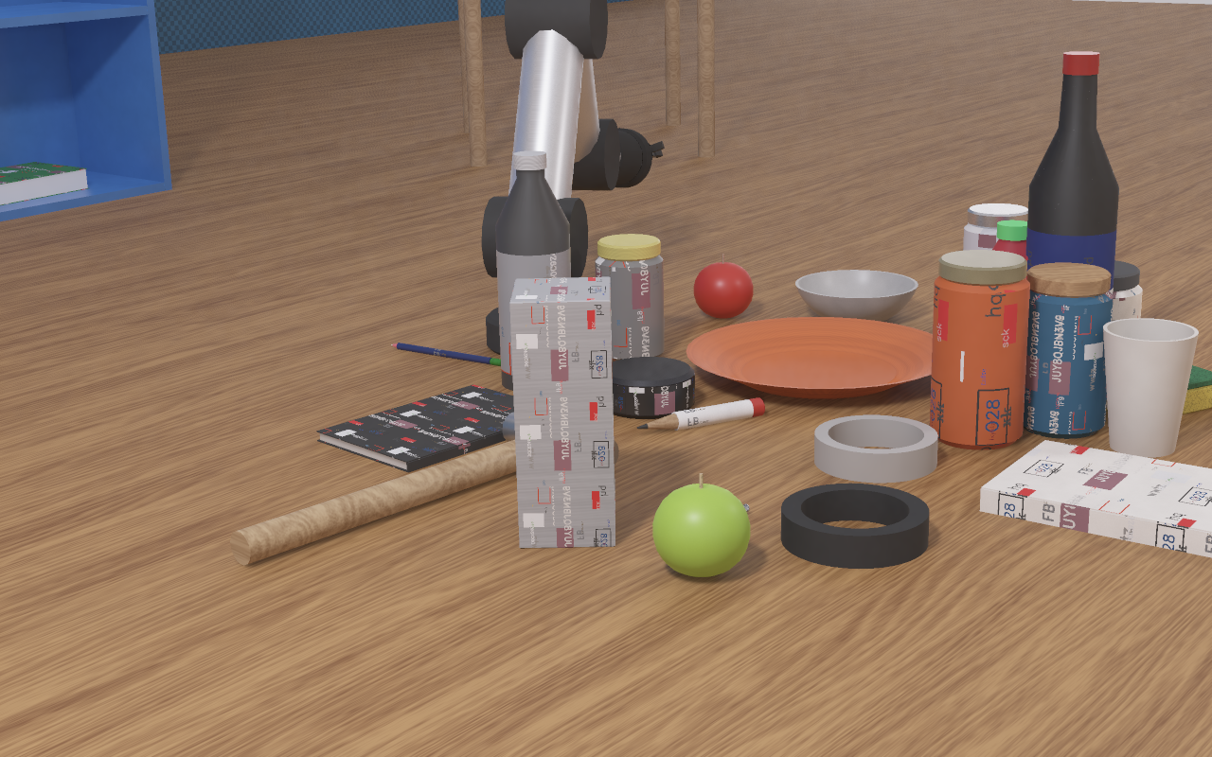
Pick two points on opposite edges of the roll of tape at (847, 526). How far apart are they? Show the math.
Physical span ≈ 10.0 cm
Edges: (781, 526), (928, 526)
Apparent span = 928 - 781 = 147 px
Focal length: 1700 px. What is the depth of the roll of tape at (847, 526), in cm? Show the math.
Depth = focal length * physical span / apparent span = 1700 * 10.0 / 147 = 115.6 cm
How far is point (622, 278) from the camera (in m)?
1.619
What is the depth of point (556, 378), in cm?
116.5
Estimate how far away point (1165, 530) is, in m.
1.173
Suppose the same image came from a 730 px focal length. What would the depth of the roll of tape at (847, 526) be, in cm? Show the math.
Depth = focal length * physical span / apparent span = 730 * 10.0 / 147 = 49.7 cm
